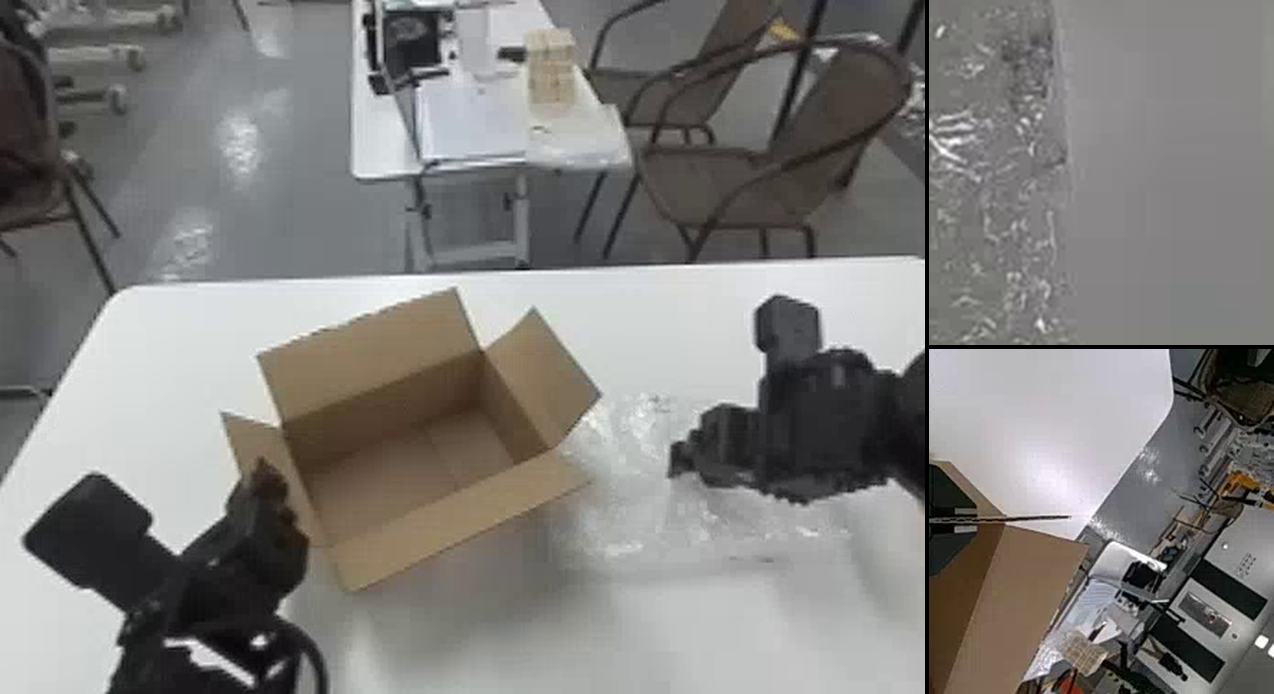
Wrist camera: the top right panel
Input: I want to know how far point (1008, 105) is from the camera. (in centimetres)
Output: 18cm
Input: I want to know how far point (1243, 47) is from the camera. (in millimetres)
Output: 240mm
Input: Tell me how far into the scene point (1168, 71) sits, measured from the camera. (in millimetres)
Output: 224mm
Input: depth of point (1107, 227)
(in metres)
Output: 0.20m
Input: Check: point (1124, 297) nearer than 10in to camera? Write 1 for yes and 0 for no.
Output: 1
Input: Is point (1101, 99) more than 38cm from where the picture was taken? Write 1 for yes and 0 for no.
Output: 0
